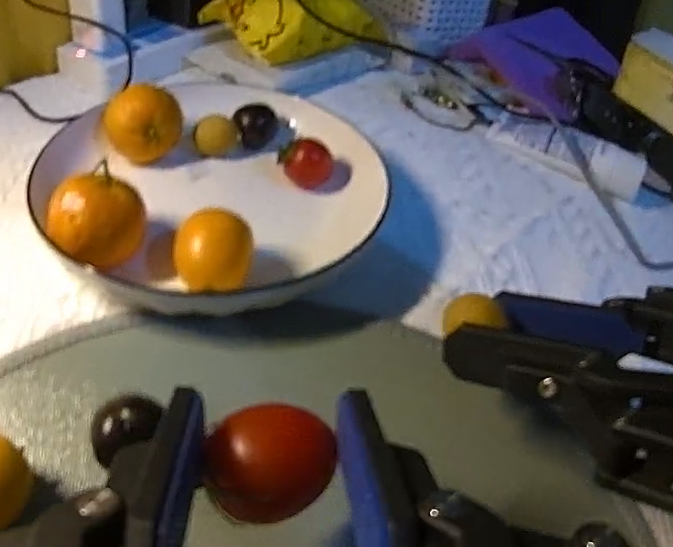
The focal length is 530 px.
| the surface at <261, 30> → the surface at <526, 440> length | 31.7 cm. |
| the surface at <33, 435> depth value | 15.5 cm. |
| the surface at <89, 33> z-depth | 33.2 cm. |
